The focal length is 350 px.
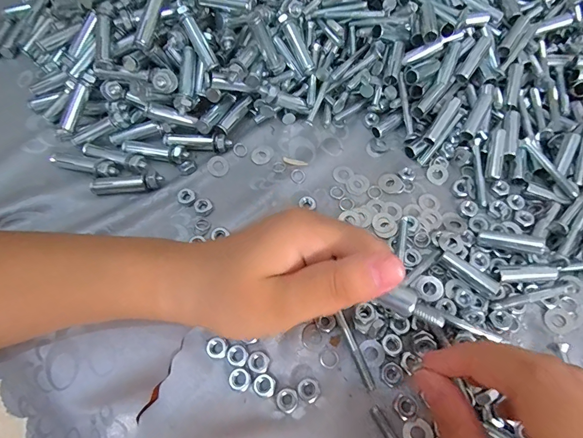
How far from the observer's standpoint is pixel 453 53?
11.59 inches

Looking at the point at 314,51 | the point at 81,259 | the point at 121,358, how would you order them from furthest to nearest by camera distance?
the point at 314,51 > the point at 121,358 > the point at 81,259

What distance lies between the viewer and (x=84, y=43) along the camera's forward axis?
0.289 meters

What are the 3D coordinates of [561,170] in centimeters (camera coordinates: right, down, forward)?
(20.6, -3.7, 27.1)

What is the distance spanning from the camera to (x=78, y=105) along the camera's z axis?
0.286 m

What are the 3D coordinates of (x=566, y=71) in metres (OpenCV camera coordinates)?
(0.236, -0.127, 0.304)

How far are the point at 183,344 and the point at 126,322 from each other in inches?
1.69

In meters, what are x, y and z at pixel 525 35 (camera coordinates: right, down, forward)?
(0.200, -0.156, 0.302)

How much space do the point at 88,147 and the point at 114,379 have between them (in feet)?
0.594

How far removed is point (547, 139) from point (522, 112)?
30mm

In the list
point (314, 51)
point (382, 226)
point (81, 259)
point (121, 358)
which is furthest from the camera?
point (314, 51)

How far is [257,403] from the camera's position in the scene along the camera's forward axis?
21.6cm

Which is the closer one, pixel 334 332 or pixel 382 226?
pixel 334 332

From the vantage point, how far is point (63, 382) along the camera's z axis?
0.222 metres

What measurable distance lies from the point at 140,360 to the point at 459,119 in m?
0.294

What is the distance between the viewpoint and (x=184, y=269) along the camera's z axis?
0.587 ft

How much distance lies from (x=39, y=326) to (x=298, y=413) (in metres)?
0.158

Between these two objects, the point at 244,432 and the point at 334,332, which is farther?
the point at 334,332

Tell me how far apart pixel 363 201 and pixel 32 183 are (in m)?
0.267

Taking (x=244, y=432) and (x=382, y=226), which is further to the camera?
(x=382, y=226)

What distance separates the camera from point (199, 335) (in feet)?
0.756

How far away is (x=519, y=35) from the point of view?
299 millimetres

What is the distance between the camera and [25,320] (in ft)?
0.640
